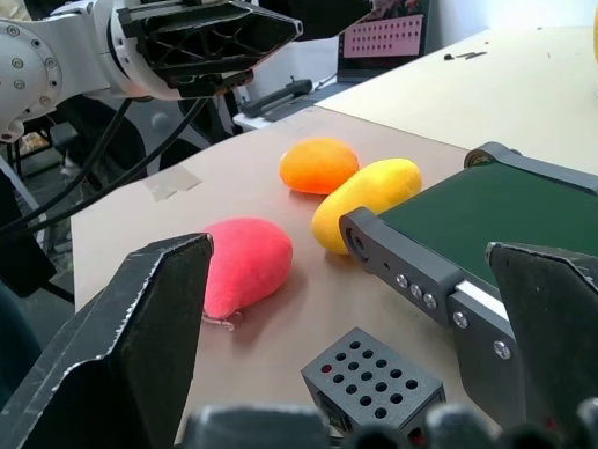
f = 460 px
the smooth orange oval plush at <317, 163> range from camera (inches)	17.0
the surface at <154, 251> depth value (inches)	3.2
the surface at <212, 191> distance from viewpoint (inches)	21.4
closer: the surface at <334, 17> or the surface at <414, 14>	surface at <334, 17>
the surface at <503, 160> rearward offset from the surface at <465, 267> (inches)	3.1
